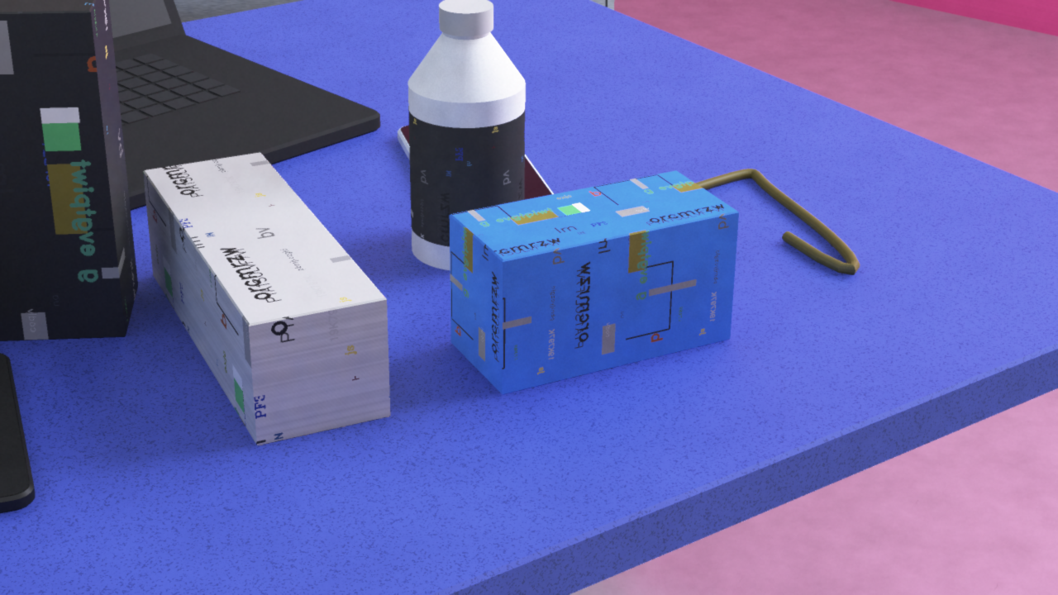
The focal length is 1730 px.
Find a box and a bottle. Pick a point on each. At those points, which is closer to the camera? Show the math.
Box: pixel (268, 297), depth ≈ 81.1 cm
Bottle: pixel (463, 127), depth ≈ 94.8 cm
Comparison: 81.1 < 94.8
Closer: box
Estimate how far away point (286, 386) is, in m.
0.809
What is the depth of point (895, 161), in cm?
114.3
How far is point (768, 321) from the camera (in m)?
0.936
